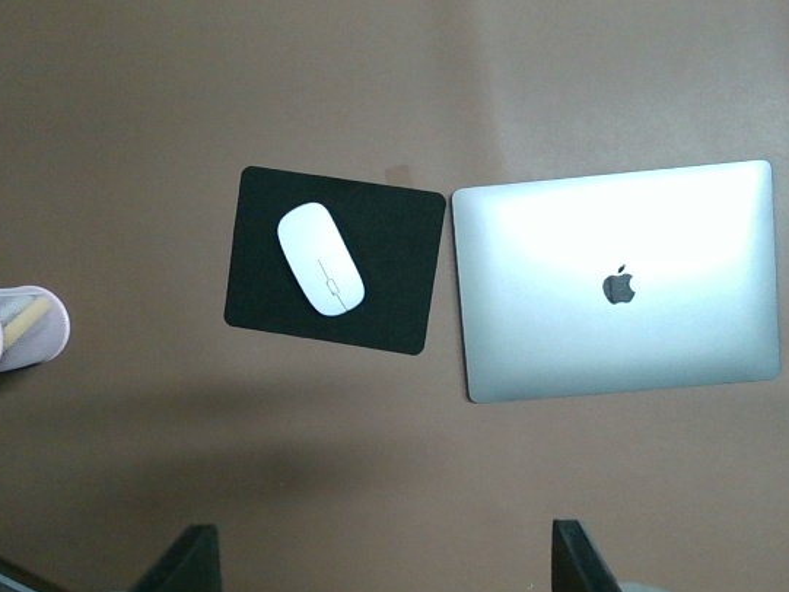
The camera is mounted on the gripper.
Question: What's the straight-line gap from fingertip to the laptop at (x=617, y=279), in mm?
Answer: ~440 millimeters.

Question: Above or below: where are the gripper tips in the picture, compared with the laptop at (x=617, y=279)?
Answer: Below.

